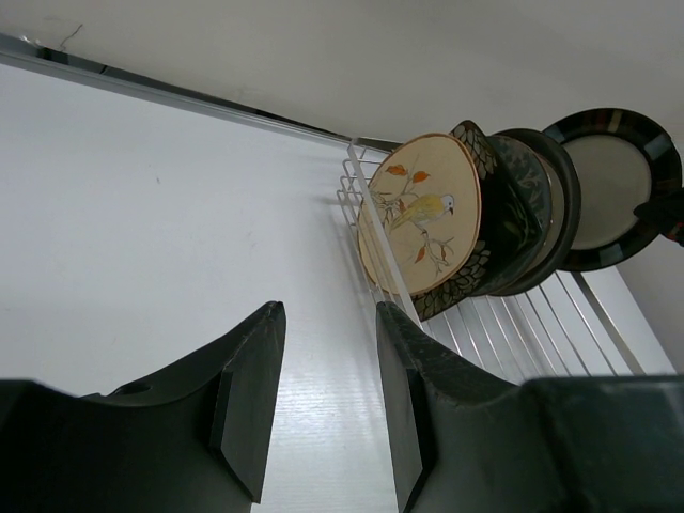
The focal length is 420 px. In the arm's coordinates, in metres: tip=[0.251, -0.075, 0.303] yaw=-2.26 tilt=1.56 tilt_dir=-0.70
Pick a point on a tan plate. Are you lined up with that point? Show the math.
Tan plate: pixel (423, 187)
Going straight down, the gripper lands at: (213, 476)
Gap right in the image ≈ 0.175 m
Gap up in the image ≈ 0.306 m
Image right, in the arm's axes = (cos(yaw), sin(yaw)) = (cos(-2.26), sin(-2.26)) = (-0.636, -0.772)
Image up, in the arm's axes = (-sin(yaw), cos(yaw)) = (0.772, -0.636)
Move = gap right · image right + gap up · image up = 0.175 · (-0.636, -0.772) + 0.306 · (0.772, -0.636) = (0.125, -0.330) m
Target = tip + move = (0.251, -0.075) + (0.125, -0.330) = (0.376, -0.405) m
Distance to move = √(0.125² + (-0.330)²) = 0.353 m
Lined up (within 0.02 m)? 0.353 ≥ 0.02, so no
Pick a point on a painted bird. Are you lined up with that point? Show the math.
Painted bird: pixel (429, 207)
Going straight down, the gripper lands at: (213, 476)
Gap right in the image ≈ 0.182 m
Gap up in the image ≈ 0.279 m
Image right, in the arm's axes = (cos(yaw), sin(yaw)) = (cos(-2.26), sin(-2.26)) = (-0.636, -0.772)
Image up, in the arm's axes = (-sin(yaw), cos(yaw)) = (0.772, -0.636)
Move = gap right · image right + gap up · image up = 0.182 · (-0.636, -0.772) + 0.279 · (0.772, -0.636) = (0.100, -0.318) m
Target = tip + move = (0.251, -0.075) + (0.100, -0.318) = (0.351, -0.393) m
Distance to move = √(0.100² + (-0.318)²) = 0.333 m
Lined up (within 0.02 m)? 0.333 ≥ 0.02, so no
